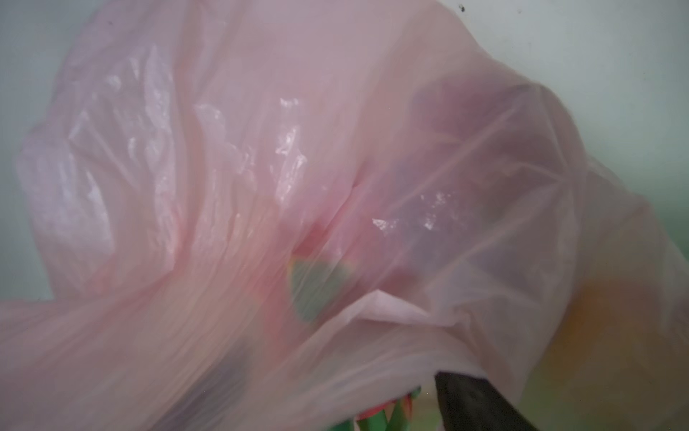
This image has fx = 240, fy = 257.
Need depth of the spot at pixel x=180, y=391 from the camera. Answer in mm.

139

The spot at pixel x=443, y=398 or the spot at pixel x=621, y=138, which one's closer?

spot at pixel x=443, y=398

When you look at this picture and think about how far things are from the camera, which would you say is nearer, the spot at pixel x=161, y=413 or the spot at pixel x=503, y=46?

spot at pixel x=161, y=413

what is distance of the spot at pixel x=521, y=56 to the camera
Answer in mm.

200

Where along the depth axis is the spot at pixel x=588, y=77, counting from the camera? Answer in mm.

200

Give the 3D distance separating the spot at pixel x=443, y=398 and the spot at pixel x=180, y=391. Answer in mm.

144

How far is the spot at pixel x=521, y=56 from the spot at pixel x=161, y=413? Answer in mm.

344

